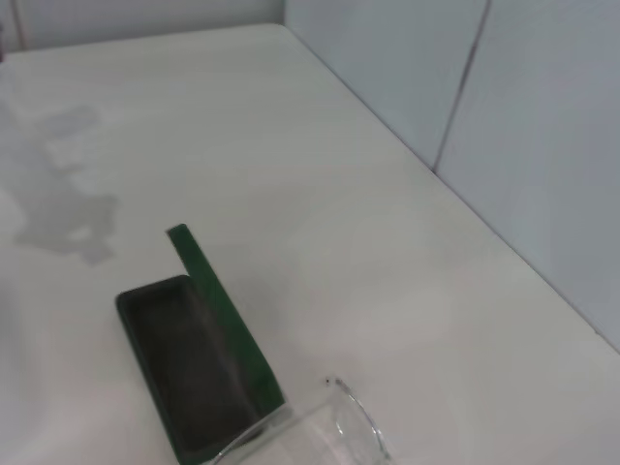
1. Where along the depth axis is the case seen at (x=195, y=363), counting from the camera (m)? Just the number.
0.465
2. ok so the point at (x=238, y=227) and the point at (x=534, y=412), which one is further away from the camera in this shot
point at (x=238, y=227)
3. Identify whichever of the point at (x=222, y=145) and the point at (x=518, y=201) lies farther from the camera.
point at (x=222, y=145)
